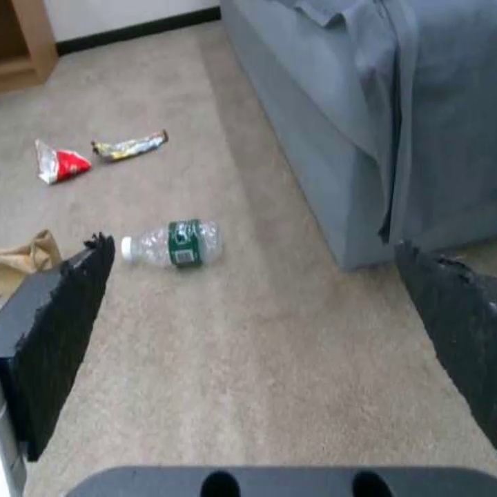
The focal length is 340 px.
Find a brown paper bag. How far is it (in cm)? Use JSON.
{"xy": [7, 263], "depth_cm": 60.3}
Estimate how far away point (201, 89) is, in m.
1.139
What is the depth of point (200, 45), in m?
1.460
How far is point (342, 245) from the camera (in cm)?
52.9
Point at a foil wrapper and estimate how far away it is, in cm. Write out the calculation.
Location: (129, 145)
Edges: (95, 152), (166, 141)
Size in pixels = √((166 − 95)² + (152 − 141)²) = 72 px
Actual size ≈ 18.8 cm
Distance = focal length × actual size ÷ size in pixels = 340 × 18.8 ÷ 72 = 88.8 cm
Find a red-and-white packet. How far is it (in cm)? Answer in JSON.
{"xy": [59, 161], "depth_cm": 84.5}
